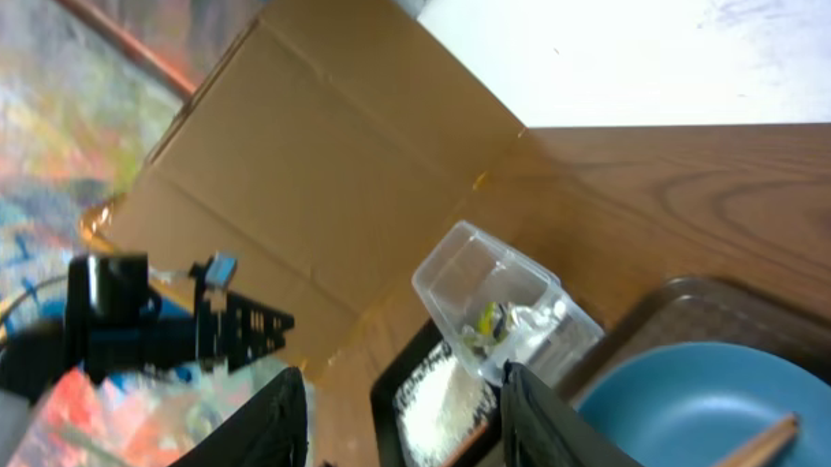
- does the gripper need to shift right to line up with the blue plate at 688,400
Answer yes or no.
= yes
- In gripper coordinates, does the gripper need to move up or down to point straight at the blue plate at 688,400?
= down
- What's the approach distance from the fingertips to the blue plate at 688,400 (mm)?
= 187
